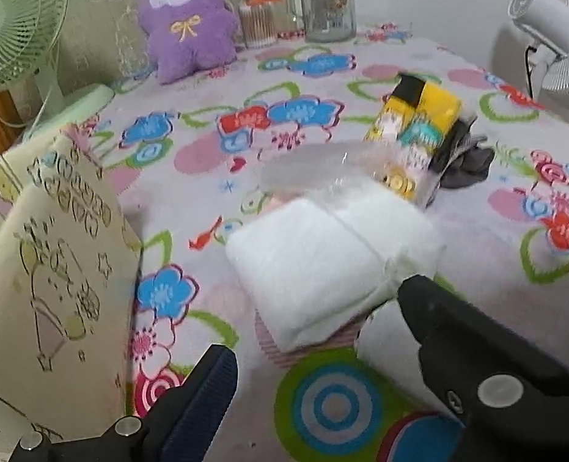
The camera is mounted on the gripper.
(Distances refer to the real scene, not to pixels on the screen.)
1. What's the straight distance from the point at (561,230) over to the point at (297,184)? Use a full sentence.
The distance of the point at (561,230) from the point at (297,184) is about 16.1 cm.
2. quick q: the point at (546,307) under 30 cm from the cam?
yes
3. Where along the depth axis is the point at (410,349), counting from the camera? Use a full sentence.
The distance from the camera to the point at (410,349) is 13.5 cm.
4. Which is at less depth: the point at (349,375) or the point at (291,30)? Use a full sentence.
Of the point at (349,375) and the point at (291,30), the one in front from the camera's view is the point at (349,375).
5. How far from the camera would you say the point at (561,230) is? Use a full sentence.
The estimated depth of the point at (561,230) from the camera is 17.9 cm.
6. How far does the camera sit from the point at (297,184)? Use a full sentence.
In this image, the depth of the point at (297,184) is roughly 21.4 cm.
